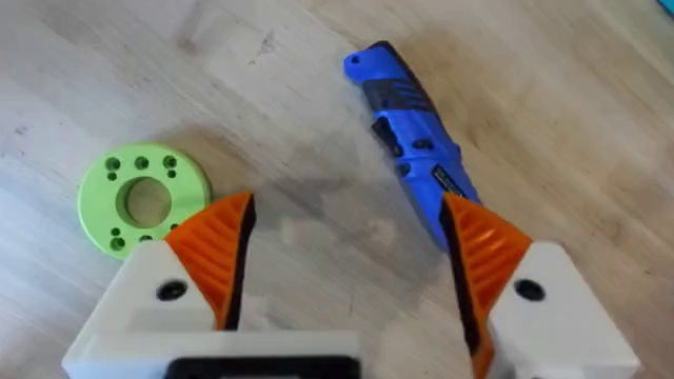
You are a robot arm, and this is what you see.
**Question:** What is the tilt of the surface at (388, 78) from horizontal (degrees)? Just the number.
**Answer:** 10

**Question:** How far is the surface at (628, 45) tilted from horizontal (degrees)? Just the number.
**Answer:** 0

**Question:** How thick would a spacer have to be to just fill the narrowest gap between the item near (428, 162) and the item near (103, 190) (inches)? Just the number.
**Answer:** 5.0

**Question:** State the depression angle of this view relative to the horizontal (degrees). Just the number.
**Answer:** 80

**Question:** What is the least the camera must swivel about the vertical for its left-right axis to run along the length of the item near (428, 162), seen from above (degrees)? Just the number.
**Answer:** 61

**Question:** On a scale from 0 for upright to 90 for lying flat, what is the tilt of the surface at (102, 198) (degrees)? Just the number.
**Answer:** 88

